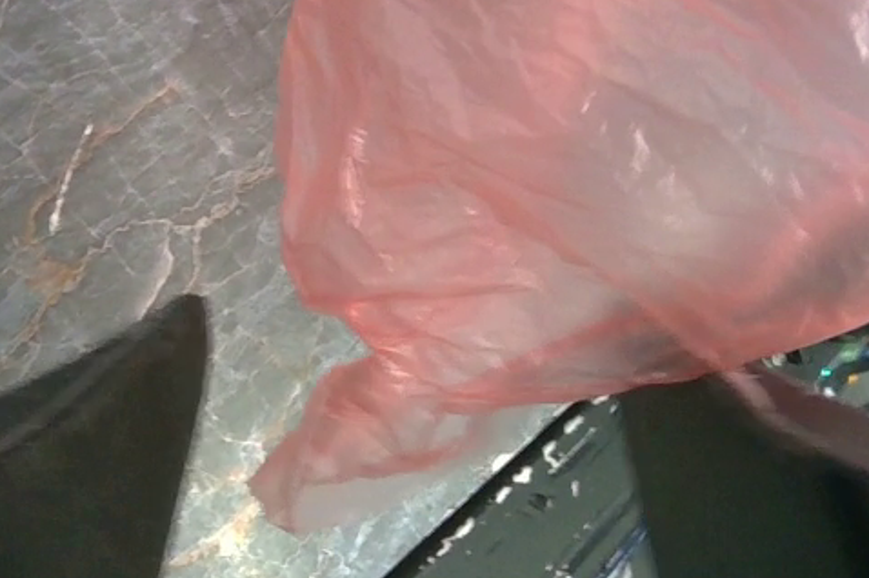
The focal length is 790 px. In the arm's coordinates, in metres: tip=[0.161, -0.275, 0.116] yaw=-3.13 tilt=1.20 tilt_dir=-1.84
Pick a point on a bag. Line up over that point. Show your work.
Bag: at (651, 104)
Spot straight below the gripper: (405, 313)
Gap right in the picture ≈ -0.003 m
Gap up in the picture ≈ 0.022 m
Picture right, in the arm's axes = (cos(yaw), sin(yaw)) = (cos(-3.13), sin(-3.13)) = (-1.000, -0.012)
Picture up, in the arm's axes = (-sin(yaw), cos(yaw)) = (0.012, -1.000)
Move = gap right · picture right + gap up · picture up = -0.003 · (-1.000, -0.012) + 0.022 · (0.012, -1.000) = (0.003, -0.022) m
Target = tip + move = (0.161, -0.275) + (0.003, -0.022) = (0.164, -0.297) m
Distance to move = √(0.003² + (-0.022)²) = 0.022 m
Lined up to begin with (within 0.02 m)? 0.022 ≥ 0.02, so no
